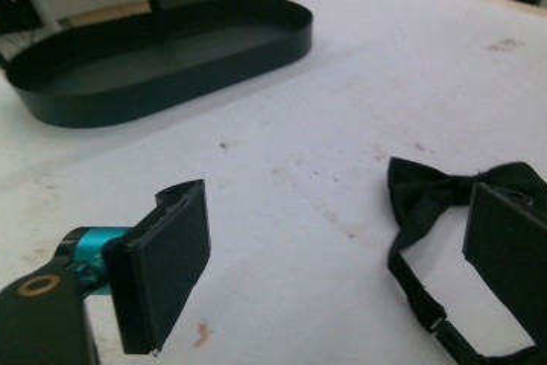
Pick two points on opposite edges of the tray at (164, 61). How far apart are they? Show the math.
True size ≈ 26.3 cm
Edges: (17, 93), (312, 30)
Apparent size = √((312 - 17)² + (93 - 30)²) = 302 px
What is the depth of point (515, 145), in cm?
24.7
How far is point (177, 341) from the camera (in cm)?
14.5
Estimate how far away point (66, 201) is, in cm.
20.5
